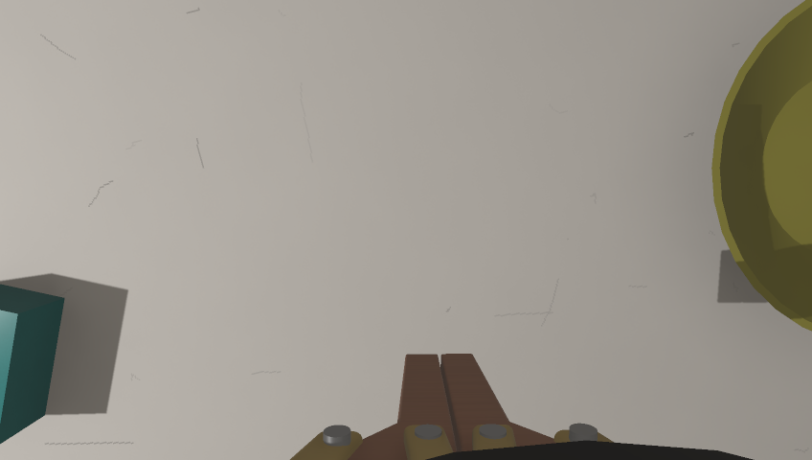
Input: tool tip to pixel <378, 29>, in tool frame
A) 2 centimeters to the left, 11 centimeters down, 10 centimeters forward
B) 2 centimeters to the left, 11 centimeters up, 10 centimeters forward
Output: B)
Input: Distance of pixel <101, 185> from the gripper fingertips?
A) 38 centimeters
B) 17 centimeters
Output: B)
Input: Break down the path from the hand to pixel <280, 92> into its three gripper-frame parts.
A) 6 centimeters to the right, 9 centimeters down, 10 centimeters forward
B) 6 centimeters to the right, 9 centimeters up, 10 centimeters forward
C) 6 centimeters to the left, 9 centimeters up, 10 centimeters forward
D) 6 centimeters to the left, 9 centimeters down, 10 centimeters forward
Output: C)
